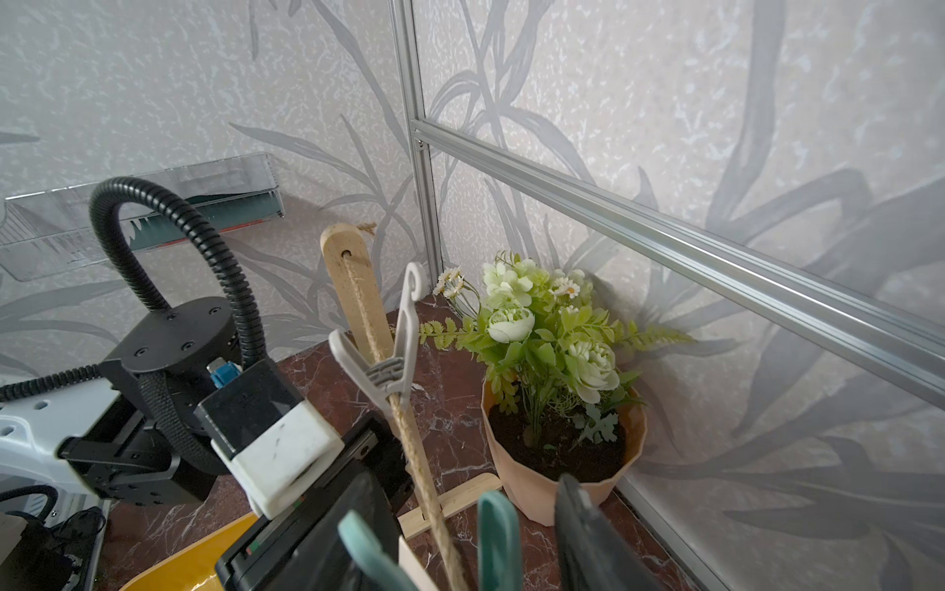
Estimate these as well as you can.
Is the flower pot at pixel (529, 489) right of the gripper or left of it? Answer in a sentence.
I'd say right.
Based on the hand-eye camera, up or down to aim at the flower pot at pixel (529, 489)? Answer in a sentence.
The gripper should go down.
